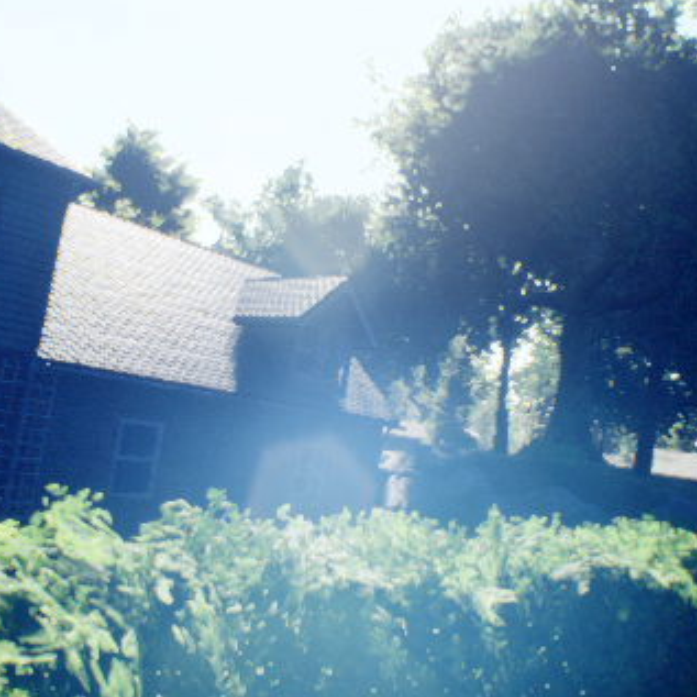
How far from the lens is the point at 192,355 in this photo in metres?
15.9

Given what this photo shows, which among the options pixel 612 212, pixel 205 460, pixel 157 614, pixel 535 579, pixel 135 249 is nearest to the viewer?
pixel 157 614

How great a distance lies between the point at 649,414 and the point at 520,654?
27.3 meters

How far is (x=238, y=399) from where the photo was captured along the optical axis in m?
15.6

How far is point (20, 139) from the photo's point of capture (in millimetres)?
12492

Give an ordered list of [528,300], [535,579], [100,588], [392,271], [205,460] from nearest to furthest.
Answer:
[100,588]
[535,579]
[205,460]
[528,300]
[392,271]

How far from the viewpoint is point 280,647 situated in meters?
4.51

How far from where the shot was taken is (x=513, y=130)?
3931cm

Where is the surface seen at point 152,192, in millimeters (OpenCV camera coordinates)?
(-15096, -11988, 53372)

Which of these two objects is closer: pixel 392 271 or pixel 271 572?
pixel 271 572

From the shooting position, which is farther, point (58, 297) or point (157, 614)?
point (58, 297)

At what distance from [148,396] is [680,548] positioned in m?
10.0

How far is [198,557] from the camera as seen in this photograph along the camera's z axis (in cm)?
432

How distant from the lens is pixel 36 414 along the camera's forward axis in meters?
12.7

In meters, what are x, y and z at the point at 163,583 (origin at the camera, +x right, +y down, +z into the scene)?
(-0.95, 1.21, 3.58)

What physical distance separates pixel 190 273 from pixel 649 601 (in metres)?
14.4

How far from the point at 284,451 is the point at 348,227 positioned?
4881 cm

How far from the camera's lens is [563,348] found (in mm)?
46419

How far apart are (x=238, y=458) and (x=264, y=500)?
1.37m

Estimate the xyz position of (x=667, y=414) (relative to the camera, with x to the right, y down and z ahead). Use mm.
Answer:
(23864, 4950, 53947)

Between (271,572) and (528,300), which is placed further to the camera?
(528,300)

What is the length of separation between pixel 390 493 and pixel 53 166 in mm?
22392

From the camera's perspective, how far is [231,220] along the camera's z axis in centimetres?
6716
